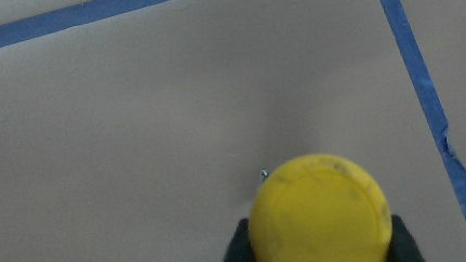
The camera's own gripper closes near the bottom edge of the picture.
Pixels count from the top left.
Are the gripper fingertips closer than 4.7 cm to the yellow button? Return a boolean.
True
